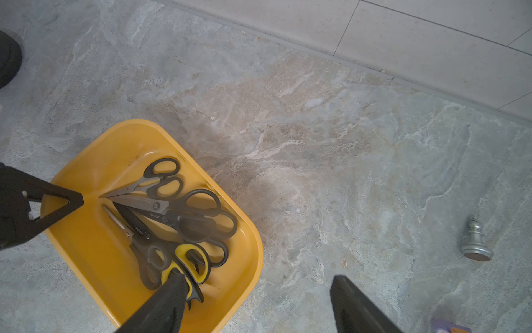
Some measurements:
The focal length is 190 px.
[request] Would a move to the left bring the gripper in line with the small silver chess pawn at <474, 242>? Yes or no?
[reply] No.
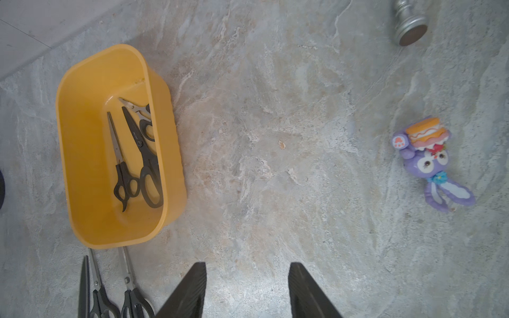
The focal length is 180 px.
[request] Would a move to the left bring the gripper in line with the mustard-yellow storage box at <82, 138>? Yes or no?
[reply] Yes.
